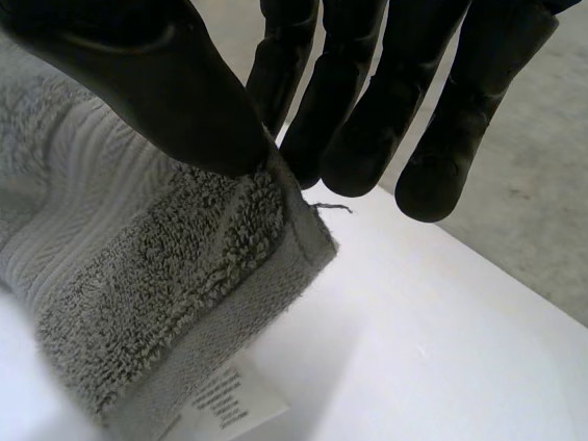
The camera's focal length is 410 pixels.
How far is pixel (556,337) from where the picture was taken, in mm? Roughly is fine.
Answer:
approx. 500mm
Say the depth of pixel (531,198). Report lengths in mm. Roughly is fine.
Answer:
approx. 592mm
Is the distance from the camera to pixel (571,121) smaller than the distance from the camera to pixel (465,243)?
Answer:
yes
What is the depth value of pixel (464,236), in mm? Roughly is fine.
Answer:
approx. 644mm
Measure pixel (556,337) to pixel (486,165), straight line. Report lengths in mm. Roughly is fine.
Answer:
approx. 253mm
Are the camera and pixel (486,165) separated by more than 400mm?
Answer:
yes
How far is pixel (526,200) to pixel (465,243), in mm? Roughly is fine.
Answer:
approx. 108mm
